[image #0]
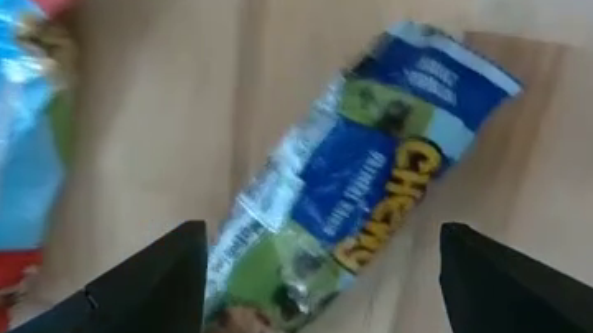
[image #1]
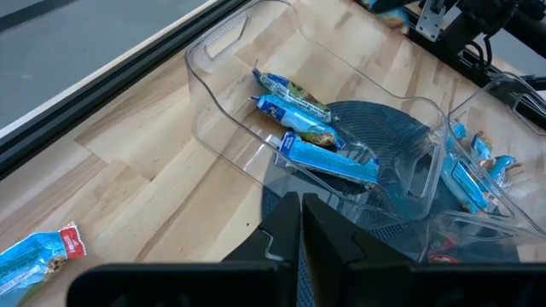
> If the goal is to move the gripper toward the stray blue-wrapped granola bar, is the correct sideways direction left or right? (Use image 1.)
Left.
